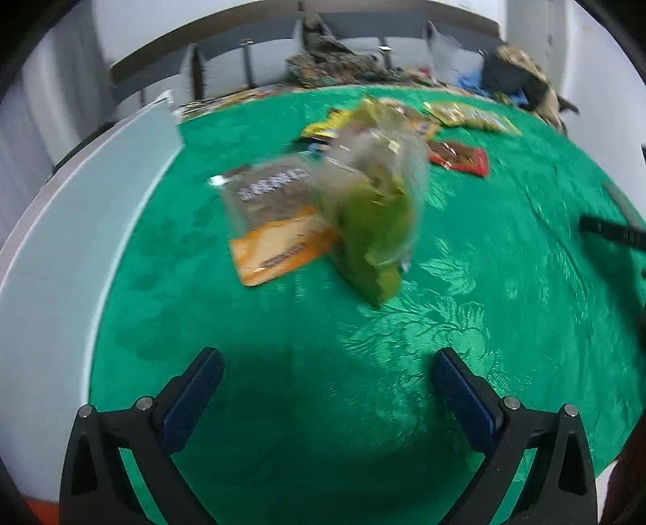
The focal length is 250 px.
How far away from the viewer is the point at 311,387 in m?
0.120

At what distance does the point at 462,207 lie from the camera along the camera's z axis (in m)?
0.188

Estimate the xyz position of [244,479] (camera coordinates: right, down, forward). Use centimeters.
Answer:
(-4.2, 10.2, 9.1)

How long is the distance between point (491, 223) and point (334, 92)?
46.3 centimetres

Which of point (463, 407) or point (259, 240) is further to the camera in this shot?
point (259, 240)

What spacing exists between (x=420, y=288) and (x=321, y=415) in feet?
0.307

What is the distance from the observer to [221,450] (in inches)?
3.96

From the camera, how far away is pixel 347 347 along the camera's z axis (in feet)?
0.429

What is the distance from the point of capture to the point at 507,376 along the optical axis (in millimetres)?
107

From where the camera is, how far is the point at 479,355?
0.118 metres

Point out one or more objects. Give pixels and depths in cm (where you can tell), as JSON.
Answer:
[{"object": "orange-bottomed clear pouch", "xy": [274, 226]}, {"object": "red packet", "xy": [460, 157], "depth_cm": 22.2}, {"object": "green-bottomed clear pouch", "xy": [375, 226]}, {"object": "green brocade cloth", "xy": [464, 323], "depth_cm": 13.0}, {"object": "white box", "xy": [80, 226]}]

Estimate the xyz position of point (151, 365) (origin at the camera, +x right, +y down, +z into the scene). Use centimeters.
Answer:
(-11.7, 5.9, 13.0)

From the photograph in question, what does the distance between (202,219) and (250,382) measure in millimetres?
159

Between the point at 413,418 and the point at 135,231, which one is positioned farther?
the point at 135,231

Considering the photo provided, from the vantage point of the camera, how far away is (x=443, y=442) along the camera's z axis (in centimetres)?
9.5

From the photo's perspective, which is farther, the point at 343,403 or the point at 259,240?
the point at 259,240

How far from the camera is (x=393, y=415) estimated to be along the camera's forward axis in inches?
4.22
